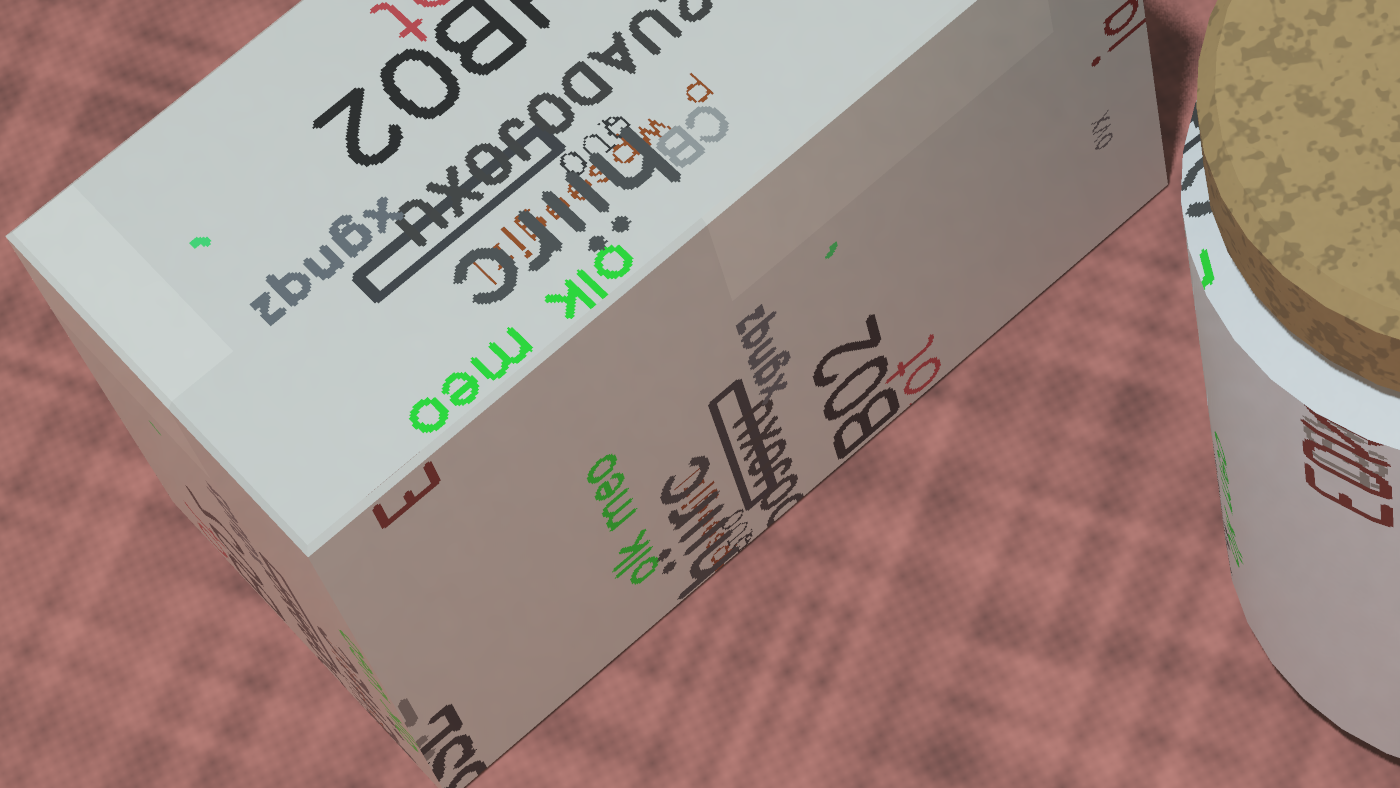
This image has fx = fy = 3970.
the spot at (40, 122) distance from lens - 57 centimetres
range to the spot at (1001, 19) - 47 centimetres
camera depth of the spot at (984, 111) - 48 centimetres
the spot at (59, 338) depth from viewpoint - 55 centimetres
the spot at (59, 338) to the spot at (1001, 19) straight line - 15 centimetres
